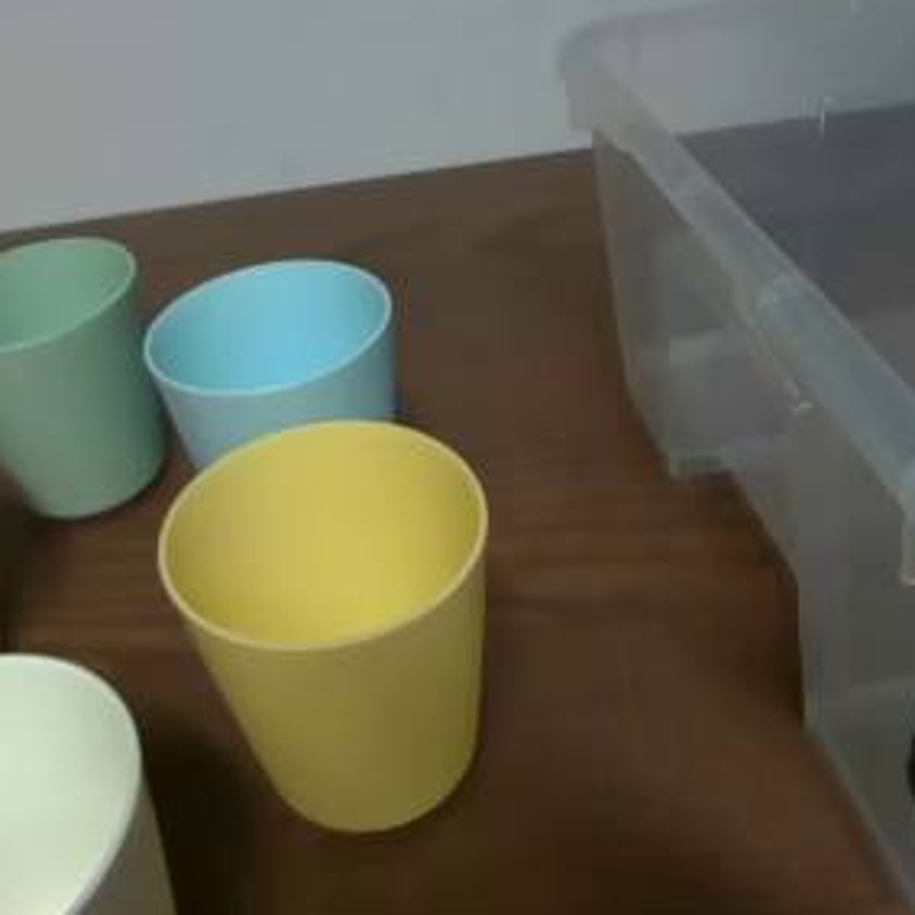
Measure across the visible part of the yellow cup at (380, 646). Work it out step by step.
True size ≈ 10.0 cm
Endpoints: (270, 436), (454, 785)
Size in pixels = √((454 − 270)² + (785 − 436)²) = 395 px
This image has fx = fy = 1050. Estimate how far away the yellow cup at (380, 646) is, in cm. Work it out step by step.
Distance = focal length × true size ÷ size in pixels = 1050 × 10.0 ÷ 395 = 26.6 cm
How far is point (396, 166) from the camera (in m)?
0.599
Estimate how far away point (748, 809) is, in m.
0.257
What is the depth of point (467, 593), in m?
0.235
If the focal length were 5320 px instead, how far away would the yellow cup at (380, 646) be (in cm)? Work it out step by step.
Distance = focal length × true size ÷ size in pixels = 5320 × 10.0 ÷ 395 = 134.7 cm
